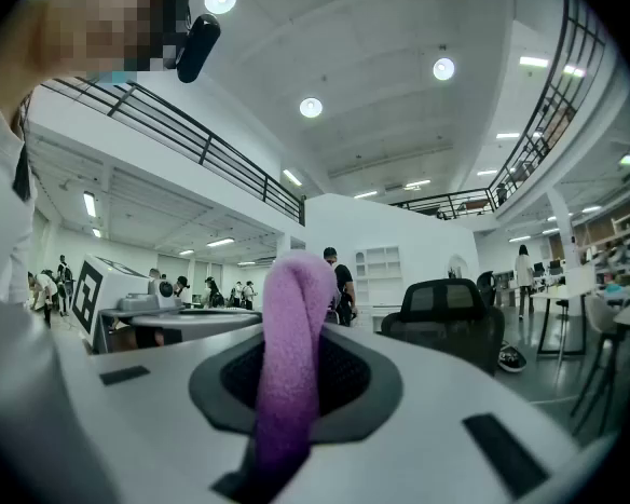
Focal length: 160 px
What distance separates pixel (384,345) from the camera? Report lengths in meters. about 0.073 m
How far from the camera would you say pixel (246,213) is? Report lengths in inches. about 105.0 in
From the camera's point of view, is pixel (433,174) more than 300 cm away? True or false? true
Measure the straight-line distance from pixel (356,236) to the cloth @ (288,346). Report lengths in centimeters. about 357.7 cm
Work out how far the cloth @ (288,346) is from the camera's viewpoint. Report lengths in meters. about 0.079 m
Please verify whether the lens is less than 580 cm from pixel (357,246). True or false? true
